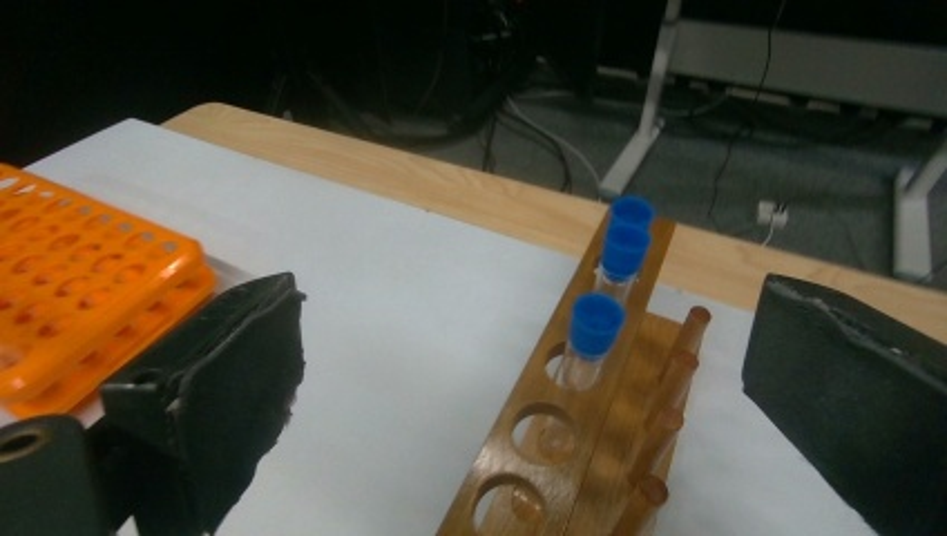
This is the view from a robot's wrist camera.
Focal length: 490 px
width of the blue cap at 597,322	14 millimetres.
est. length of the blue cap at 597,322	20 millimetres.
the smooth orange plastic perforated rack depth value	286 millimetres.
